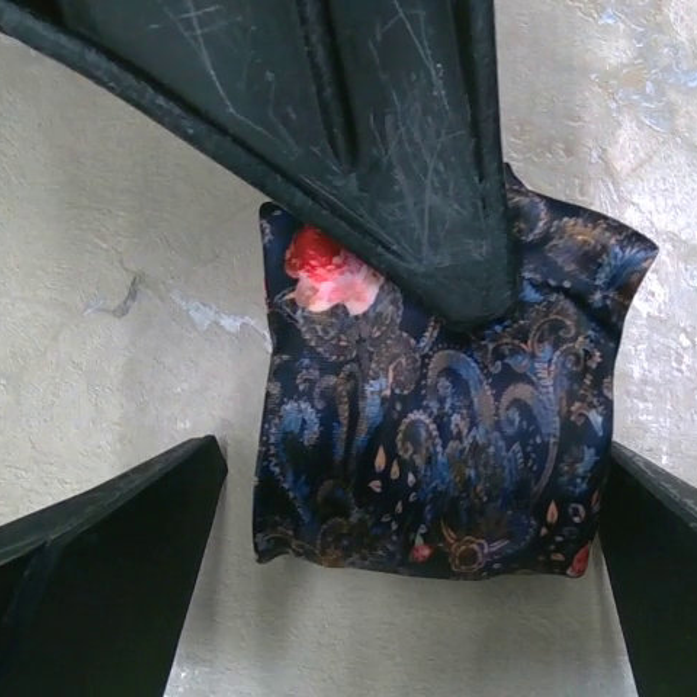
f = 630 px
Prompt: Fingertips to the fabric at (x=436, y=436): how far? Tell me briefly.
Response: The fabric at (x=436, y=436) lies roughly 4.5 centimetres from the fingertips.

